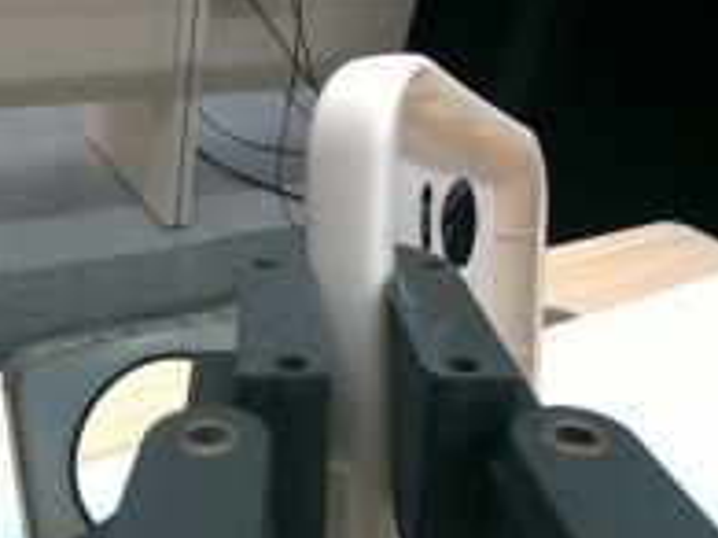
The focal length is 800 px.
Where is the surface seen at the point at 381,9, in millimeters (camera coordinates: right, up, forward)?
(44, 567, 1748)

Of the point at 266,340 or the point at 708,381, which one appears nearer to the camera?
the point at 266,340

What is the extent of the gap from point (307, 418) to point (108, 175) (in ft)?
6.692

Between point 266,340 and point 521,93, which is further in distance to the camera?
point 521,93

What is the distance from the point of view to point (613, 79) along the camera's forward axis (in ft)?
4.505

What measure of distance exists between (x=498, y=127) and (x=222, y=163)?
199.6cm

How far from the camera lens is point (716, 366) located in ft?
1.650

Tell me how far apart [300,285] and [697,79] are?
1.304m

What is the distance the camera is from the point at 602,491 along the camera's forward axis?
0.066 meters

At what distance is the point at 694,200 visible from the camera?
4.278 feet

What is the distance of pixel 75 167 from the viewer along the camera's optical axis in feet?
6.585

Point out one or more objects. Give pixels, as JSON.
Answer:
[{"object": "case", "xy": [443, 152]}]

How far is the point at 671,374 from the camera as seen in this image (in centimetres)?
49.0

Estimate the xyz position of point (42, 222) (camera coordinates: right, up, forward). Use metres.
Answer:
(-0.720, 0.104, 1.750)

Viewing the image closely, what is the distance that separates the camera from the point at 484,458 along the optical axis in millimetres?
81

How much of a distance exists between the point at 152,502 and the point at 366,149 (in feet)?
0.177

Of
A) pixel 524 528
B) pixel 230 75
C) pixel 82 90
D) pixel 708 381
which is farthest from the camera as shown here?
pixel 230 75

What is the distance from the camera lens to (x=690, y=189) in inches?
51.34
